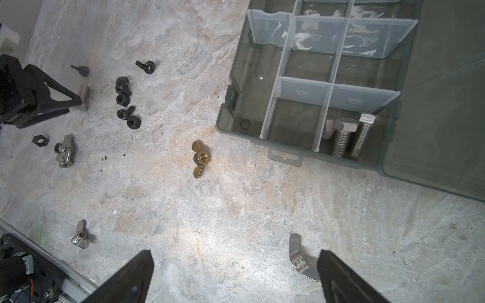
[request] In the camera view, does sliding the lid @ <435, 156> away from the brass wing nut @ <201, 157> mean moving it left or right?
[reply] right
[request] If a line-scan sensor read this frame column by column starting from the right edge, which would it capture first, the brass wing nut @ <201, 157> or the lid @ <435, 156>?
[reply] the lid
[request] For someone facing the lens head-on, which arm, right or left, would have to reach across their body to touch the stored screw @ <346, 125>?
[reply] right
